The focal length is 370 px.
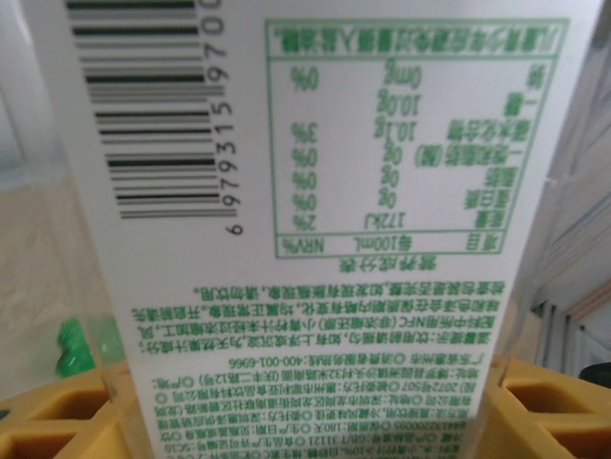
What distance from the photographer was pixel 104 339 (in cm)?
5.5

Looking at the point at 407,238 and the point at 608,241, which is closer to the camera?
the point at 407,238

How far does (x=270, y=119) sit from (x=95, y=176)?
22mm

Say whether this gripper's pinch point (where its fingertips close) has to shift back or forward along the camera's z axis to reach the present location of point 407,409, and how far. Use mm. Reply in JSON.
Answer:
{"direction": "back", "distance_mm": 34}

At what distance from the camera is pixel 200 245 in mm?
47

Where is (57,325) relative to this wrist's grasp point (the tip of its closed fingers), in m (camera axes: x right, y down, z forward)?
(-0.256, 0.069, 0.292)

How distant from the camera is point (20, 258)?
1.390ft

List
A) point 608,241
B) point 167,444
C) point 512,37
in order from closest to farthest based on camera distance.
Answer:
1. point 512,37
2. point 167,444
3. point 608,241

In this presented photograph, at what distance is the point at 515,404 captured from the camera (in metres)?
0.062

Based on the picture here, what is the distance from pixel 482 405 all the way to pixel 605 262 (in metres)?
0.782

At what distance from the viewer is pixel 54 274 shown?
42.4 cm

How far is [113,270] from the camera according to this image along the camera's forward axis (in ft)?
0.159

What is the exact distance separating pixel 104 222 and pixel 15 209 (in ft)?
1.770

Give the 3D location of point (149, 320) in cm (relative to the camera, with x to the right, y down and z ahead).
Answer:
(-2.1, 1.3, 5.2)

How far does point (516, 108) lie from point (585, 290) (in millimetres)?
831

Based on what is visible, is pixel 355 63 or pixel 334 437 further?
pixel 334 437

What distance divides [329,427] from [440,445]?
0.020 m

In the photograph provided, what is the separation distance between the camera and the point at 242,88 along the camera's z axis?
0.040 metres

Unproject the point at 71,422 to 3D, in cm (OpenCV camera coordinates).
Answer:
(-3.8, 3.2, 6.1)

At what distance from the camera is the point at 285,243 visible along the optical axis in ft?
0.156

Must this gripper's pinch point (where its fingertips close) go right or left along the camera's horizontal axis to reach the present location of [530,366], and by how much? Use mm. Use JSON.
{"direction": "right", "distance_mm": 46}

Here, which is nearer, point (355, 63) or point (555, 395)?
point (355, 63)

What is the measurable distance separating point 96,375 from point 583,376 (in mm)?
567

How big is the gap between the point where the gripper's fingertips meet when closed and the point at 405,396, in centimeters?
3.9

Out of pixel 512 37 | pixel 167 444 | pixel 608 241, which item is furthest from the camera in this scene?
pixel 608 241

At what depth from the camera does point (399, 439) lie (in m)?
0.062

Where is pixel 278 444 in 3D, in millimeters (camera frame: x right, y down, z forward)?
(-4, 36, 62)
